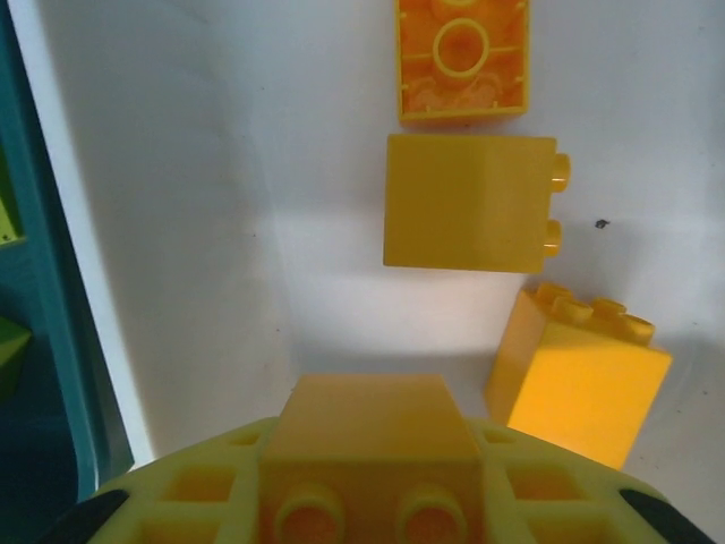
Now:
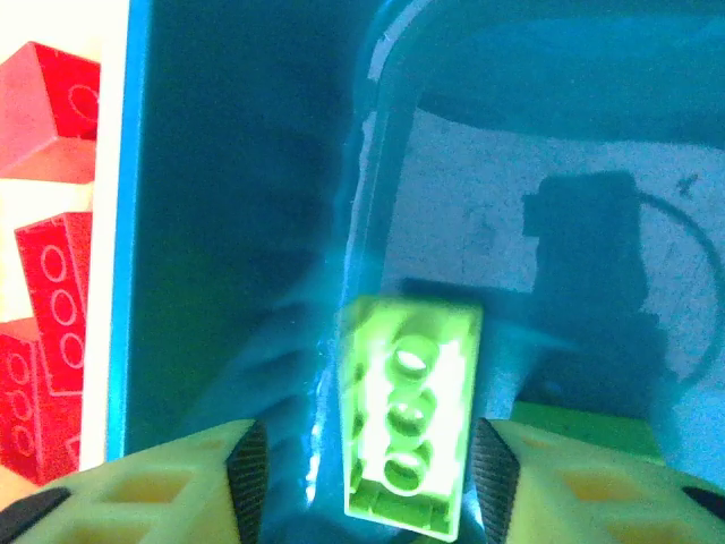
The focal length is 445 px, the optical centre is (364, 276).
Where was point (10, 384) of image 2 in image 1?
out of view
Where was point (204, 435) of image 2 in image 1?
on the gripper
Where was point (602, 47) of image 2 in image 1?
out of view
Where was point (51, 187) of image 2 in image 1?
out of view
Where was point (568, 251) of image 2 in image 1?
out of view
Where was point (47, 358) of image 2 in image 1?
out of view
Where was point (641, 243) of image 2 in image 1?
out of view
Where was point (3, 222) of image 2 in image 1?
out of view
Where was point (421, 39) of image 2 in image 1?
out of view
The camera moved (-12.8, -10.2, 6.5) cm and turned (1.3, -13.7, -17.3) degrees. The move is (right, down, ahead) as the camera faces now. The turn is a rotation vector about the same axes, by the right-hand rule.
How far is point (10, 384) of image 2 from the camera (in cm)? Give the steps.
Match in image 1: out of view, so can't triangulate
Depth by eye ≈ 17.7 cm
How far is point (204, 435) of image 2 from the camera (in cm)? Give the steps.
Match in image 1: it moves with the camera, so can't triangulate
Depth by eye ≈ 8.1 cm
